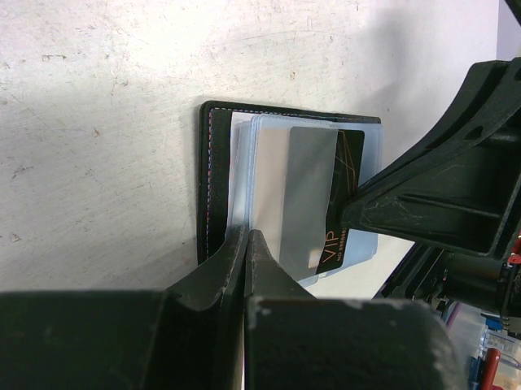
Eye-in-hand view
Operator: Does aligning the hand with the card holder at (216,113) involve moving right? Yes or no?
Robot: no
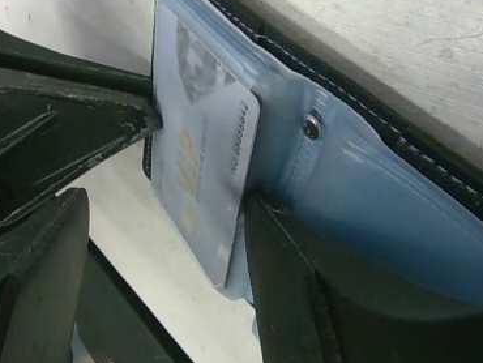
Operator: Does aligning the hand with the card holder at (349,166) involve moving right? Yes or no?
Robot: yes
